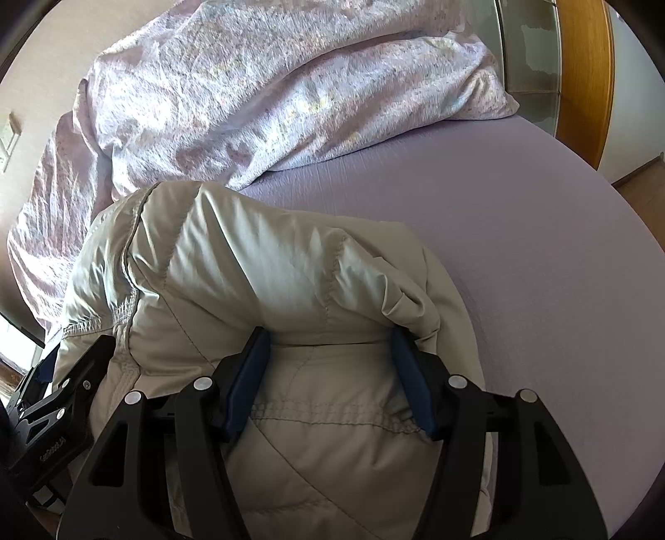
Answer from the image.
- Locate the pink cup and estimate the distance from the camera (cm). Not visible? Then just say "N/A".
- N/A
- Find the jacket and give the pixel. Not visible? Then just say "N/A".
- (291,277)
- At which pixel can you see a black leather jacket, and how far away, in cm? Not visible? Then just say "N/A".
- N/A
